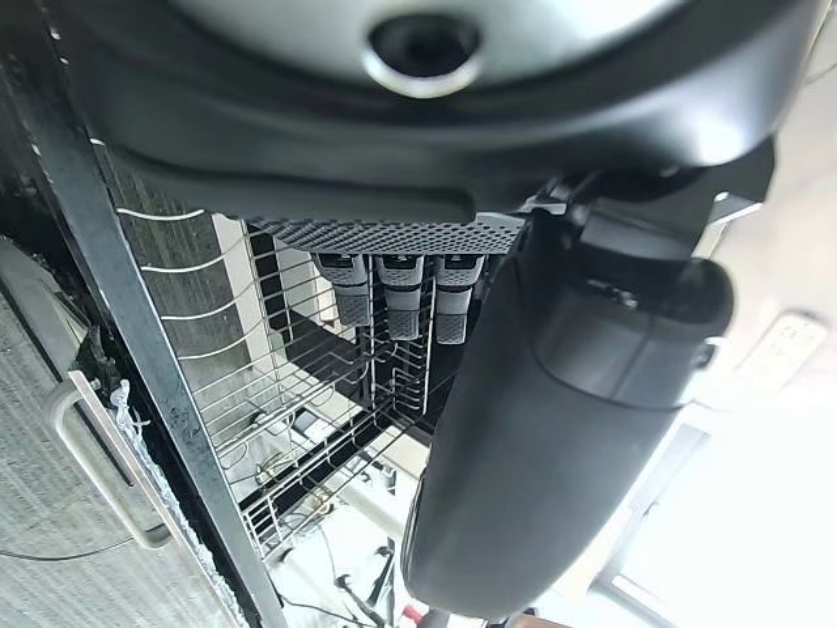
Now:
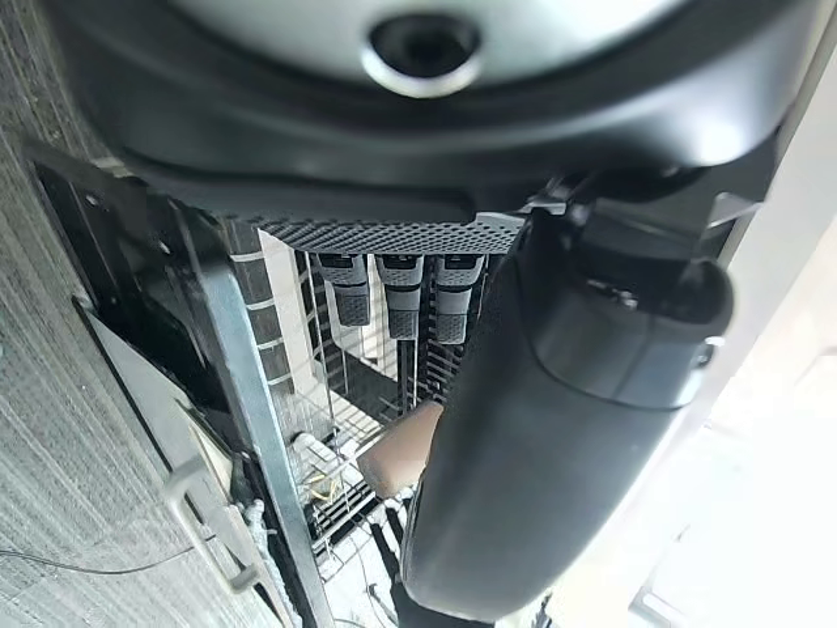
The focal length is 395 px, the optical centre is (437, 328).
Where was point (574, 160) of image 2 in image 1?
on the gripper
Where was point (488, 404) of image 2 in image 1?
on the gripper
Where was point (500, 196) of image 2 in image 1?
on the gripper
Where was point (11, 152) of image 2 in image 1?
out of view
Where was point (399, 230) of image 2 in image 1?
on the gripper
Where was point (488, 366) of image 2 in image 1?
on the gripper
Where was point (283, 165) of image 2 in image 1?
on the gripper
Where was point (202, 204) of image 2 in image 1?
on the gripper
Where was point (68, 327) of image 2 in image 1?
out of view
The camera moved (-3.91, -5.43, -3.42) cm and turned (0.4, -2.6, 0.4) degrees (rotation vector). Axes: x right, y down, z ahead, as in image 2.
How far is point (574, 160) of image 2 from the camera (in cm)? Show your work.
Match in image 1: it moves with the camera, so can't triangulate
Depth by eye: about 5.3 cm
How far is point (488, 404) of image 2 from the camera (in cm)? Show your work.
Match in image 1: it moves with the camera, so can't triangulate
Depth by eye: about 6.9 cm
